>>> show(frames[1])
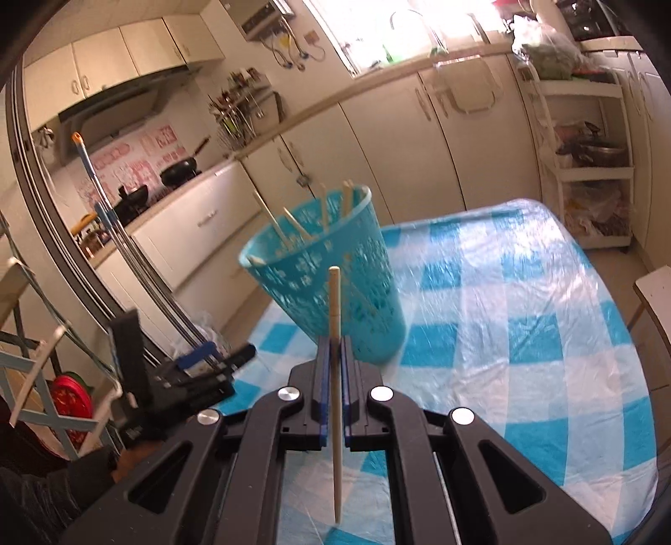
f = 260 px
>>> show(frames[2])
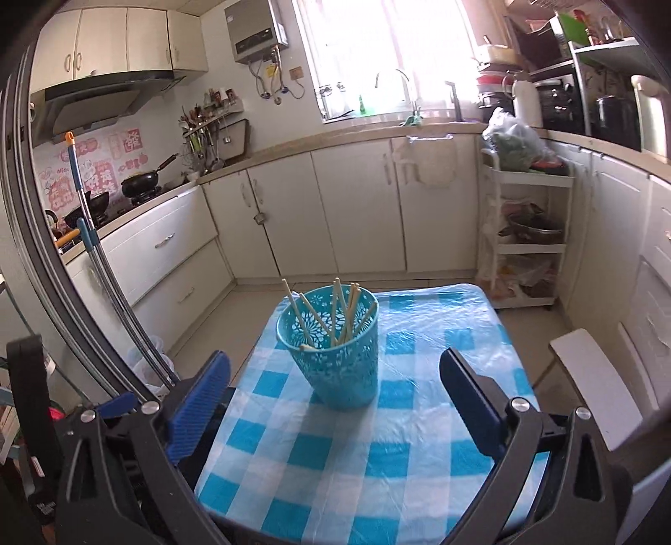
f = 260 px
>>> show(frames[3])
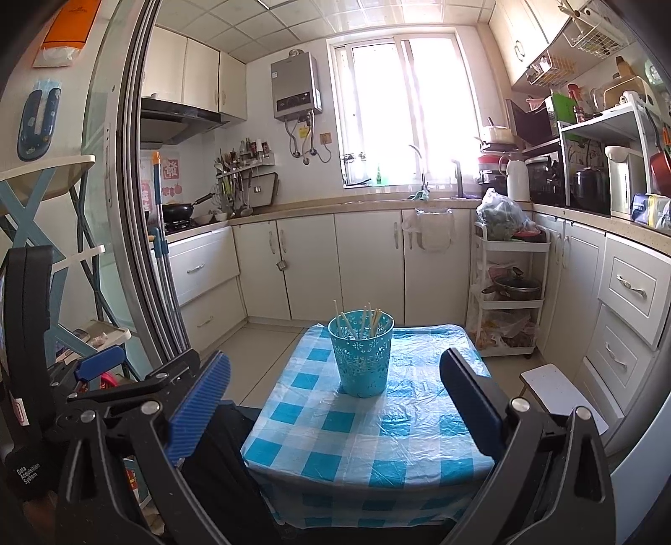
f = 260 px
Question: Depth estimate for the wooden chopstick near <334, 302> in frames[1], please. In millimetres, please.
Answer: 114 millimetres.

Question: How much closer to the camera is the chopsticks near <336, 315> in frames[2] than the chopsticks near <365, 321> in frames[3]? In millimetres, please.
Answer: 173 millimetres.

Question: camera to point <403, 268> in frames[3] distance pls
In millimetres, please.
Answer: 1365 millimetres.

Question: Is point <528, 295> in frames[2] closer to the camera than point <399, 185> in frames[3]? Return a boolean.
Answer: True

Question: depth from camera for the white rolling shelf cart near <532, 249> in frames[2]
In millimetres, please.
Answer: 778 millimetres.

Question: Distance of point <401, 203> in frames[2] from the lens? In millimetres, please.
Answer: 1097 millimetres.

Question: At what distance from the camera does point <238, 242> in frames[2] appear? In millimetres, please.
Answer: 1470 millimetres.

